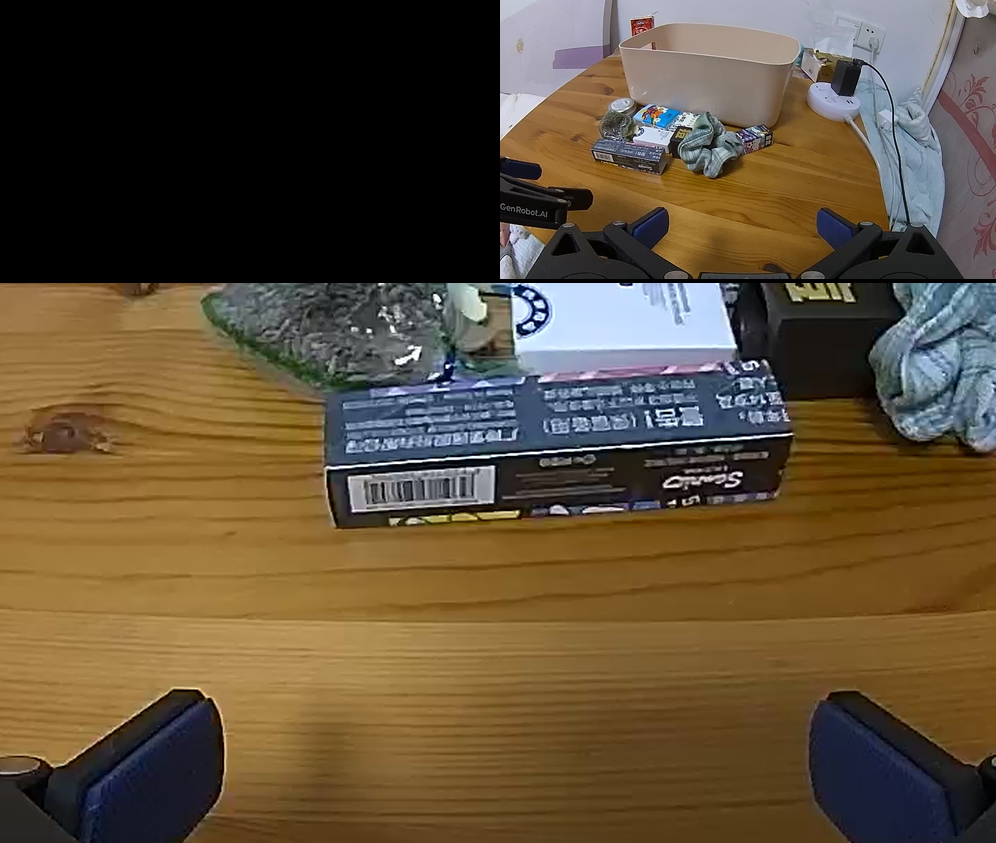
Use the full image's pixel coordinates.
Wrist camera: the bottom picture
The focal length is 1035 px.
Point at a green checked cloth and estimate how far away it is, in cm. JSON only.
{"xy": [952, 315], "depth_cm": 23.3}
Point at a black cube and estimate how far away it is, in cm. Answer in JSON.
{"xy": [813, 322], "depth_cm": 25.4}
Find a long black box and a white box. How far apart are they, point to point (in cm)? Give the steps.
Long black box: pixel (555, 453), depth: about 23.3 cm
White box: pixel (618, 326), depth: about 27.1 cm
Gap in the image plane: about 3.9 cm
Depth gap = 27.1 - 23.3 = 3.8 cm
Straight-line distance = sqrt(gap in the image plane^2 + depth gap^2) = sqrt(3.9^2 + 3.8^2) = 5.4 cm
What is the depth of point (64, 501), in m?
0.24
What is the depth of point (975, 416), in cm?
25.2
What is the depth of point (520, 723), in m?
0.21
